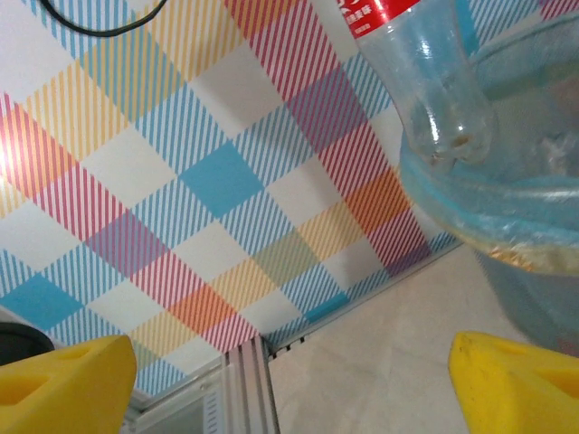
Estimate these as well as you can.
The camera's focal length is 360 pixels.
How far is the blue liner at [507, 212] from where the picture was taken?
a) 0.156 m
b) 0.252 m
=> b
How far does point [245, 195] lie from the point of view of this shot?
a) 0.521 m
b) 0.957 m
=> a
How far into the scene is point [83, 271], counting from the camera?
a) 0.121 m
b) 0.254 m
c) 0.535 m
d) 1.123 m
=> c
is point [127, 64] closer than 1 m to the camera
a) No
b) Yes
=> b
